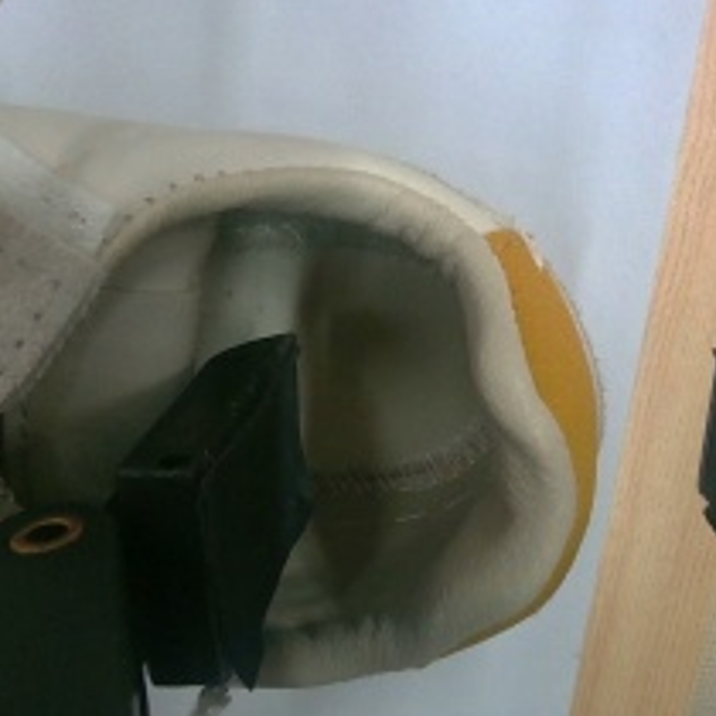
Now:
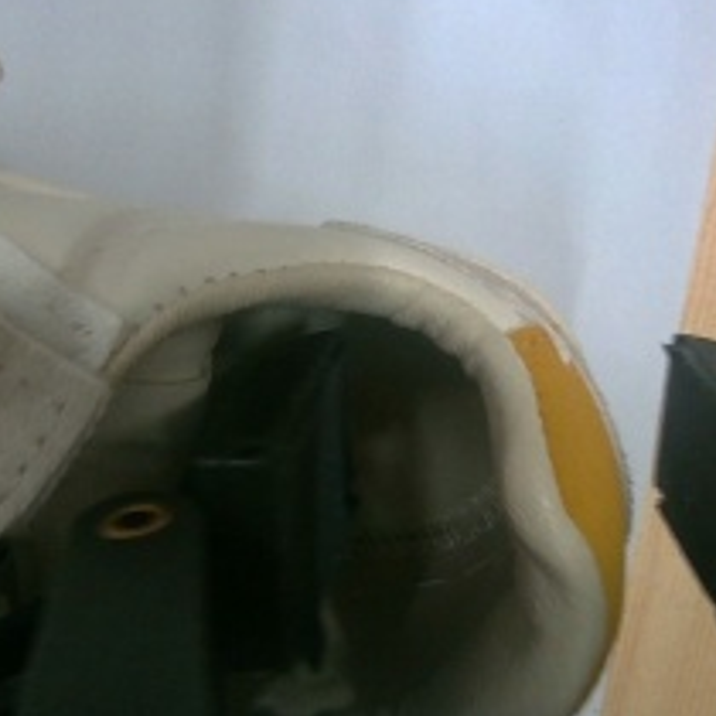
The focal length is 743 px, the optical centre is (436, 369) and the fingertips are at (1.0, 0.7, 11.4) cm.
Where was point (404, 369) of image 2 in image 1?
[385, 299]
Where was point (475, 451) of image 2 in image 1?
[457, 382]
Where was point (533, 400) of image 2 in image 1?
[506, 293]
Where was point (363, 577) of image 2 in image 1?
[347, 510]
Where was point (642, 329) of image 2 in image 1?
[625, 282]
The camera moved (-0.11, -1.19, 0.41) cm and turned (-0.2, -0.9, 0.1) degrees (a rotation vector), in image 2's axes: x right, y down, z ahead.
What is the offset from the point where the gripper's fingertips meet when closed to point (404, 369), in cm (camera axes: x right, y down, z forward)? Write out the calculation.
Same point in image 1: (385, 299)
Lens distortion: small
Without the rotation = (385, 299) rotated by (0.2, 0.9, -0.1) degrees = (397, 297)
Parallax in y = 297 - 369 = -72 px
Pixels from centre = 297 - 369 = -72 px
Depth = (focal length * move down - pixels from centre * move ahead) / parallax = (743 * (-1.19) - (-72) * 0.41) / (-72) = (-884.17 - (-29.52)) / (-72) = -854.65 / (-72) = 11.9 cm
Right of the camera = (x - centre x) * depth / focal length = (404 - 436) * 11.9 / 743 = -0.5 cm
Down from the camera = (y - centre y) * depth / focal length = (369 - 369) * 11.9 / 743 = 0.0 cm
Offset = (right, down, depth) - fingertips = (-0.5, 0.0, 11.9) - (1.0, 0.7, 11.4) = (-1.5, -0.7, 0.5) cm
Between the fingers? maybe
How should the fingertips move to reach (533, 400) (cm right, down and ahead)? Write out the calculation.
Same point in image 1: (506, 293)
Lens distortion: small
Without the rotation = (506, 293) rotated by (0.2, 0.9, -0.1) degrees = (518, 290)
Parallax in y = 290 - 400 = -110 px
Pixels from centre = 290 - 369 = -79 px
Depth = (focal length * move down - pixels from centre * move ahead) / parallax = (743 * (-1.19) - (-79) * 0.41) / (-110) = (-884.17 - (-32.39)) / (-110) = -851.78 / (-110) = 7.7 cm
Right of the camera = (x - centre x) * depth / focal length = (533 - 436) * 7.7 / 743 = 1.0 cm
Down from the camera = (y - centre y) * depth / focal length = (400 - 369) * 7.7 / 743 = 0.3 cm
Offset = (right, down, depth) - fingertips = (1.0, 0.3, 7.7) - (1.0, 0.7, 11.4) = (0.0, -0.4, -3.7) cm
Between the fingers? maybe
